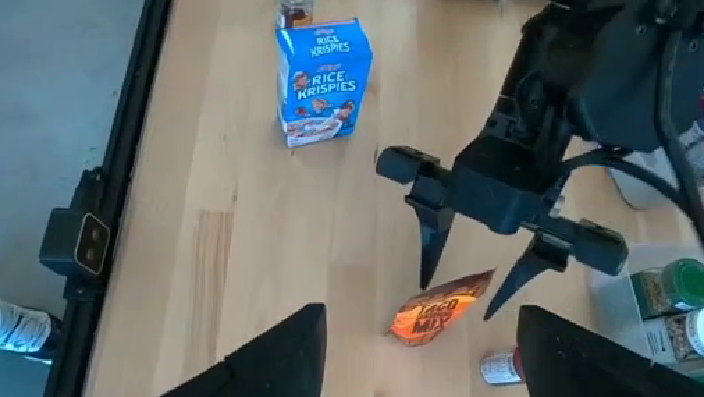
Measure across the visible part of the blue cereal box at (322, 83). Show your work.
Physical size ≈ 8.0 cm
Endpoints: (278, 89), (366, 78)
Size in pixels = √((366 - 278)² + (89 - 78)²) = 89 px
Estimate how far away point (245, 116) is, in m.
0.473
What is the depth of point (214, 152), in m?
0.453
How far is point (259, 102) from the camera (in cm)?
48.1
